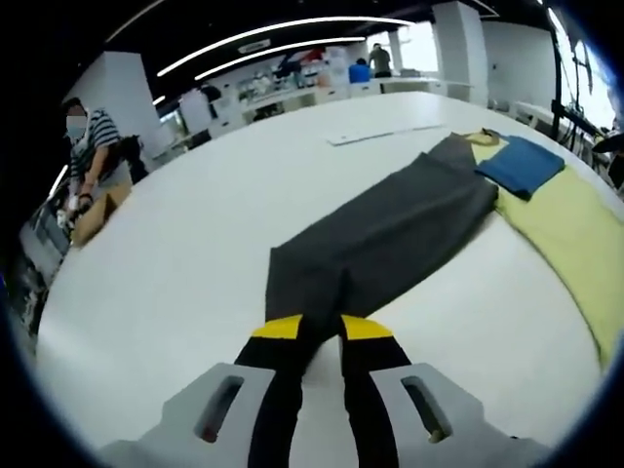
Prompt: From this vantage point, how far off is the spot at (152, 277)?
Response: 195 mm.

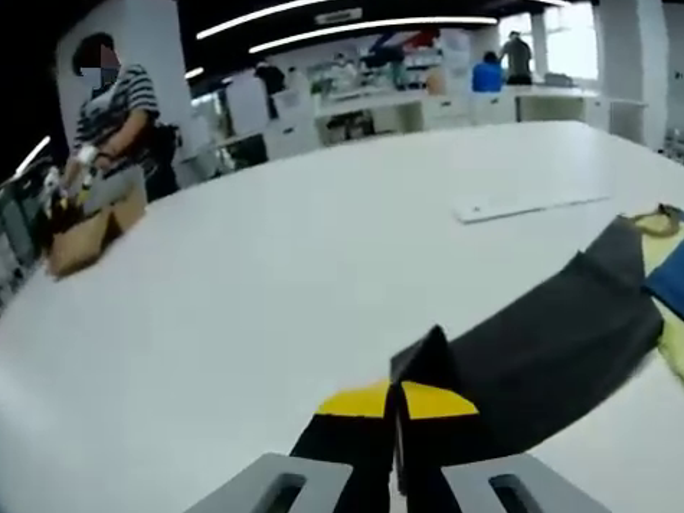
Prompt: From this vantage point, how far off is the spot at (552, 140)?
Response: 629 mm.

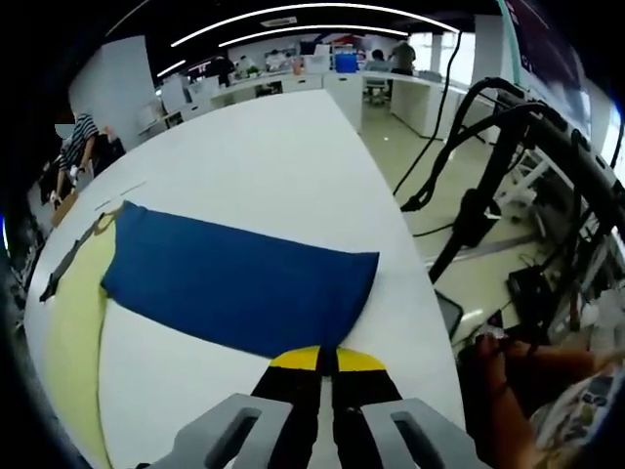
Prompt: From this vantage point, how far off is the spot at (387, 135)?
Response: 2092 mm.

